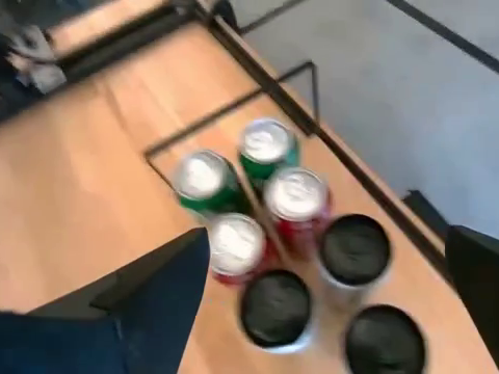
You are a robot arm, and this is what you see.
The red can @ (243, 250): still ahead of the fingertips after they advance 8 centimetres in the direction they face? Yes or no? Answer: yes
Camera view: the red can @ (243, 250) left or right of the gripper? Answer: left
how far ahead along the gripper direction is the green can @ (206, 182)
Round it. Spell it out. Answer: twenty centimetres
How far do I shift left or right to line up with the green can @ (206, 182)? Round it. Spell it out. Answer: nine centimetres to the left
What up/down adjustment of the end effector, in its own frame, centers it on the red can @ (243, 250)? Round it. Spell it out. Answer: ten centimetres down
